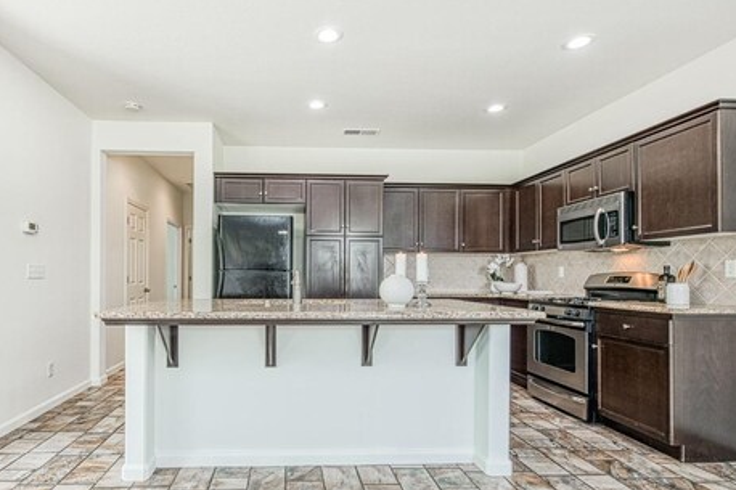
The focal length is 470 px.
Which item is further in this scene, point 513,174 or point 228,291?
point 513,174

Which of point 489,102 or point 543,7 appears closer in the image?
point 543,7

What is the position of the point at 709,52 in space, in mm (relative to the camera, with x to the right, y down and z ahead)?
(2233, -1264, 3478)

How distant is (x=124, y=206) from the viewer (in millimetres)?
5104

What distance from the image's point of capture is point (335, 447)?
268 cm

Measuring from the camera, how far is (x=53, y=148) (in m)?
3.69

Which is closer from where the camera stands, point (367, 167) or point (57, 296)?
point (57, 296)

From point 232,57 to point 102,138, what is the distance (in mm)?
2090

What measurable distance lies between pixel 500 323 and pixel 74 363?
368cm

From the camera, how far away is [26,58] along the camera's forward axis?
317cm

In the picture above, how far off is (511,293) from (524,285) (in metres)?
0.30

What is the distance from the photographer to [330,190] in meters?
4.98

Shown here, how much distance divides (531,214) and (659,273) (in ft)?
5.00

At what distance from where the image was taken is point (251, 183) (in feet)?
15.8

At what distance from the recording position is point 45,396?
11.3 ft

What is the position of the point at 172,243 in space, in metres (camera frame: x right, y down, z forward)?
(-3.18, -0.02, 7.38)

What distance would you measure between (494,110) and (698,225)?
6.35ft

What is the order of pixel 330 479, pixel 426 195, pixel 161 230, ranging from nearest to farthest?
pixel 330 479 < pixel 426 195 < pixel 161 230

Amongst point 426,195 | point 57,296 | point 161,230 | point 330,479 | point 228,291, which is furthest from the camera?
point 161,230

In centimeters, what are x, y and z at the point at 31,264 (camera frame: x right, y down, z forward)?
(-253, 14, 330)

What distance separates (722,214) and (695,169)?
0.34 metres

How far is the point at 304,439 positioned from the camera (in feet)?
8.75

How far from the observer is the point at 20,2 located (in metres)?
2.51
